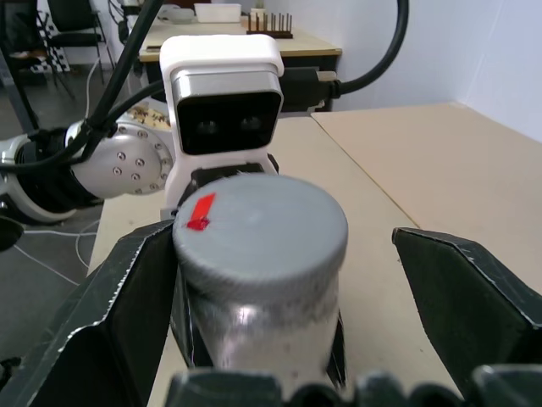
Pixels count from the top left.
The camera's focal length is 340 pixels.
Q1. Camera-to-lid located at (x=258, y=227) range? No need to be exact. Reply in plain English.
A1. Its depth is about 0.09 m.

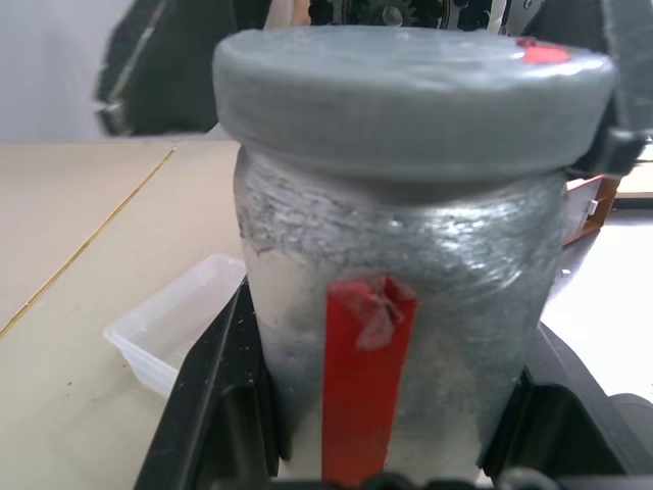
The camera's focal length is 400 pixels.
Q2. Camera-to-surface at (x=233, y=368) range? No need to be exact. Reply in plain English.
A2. Its depth is about 0.06 m.

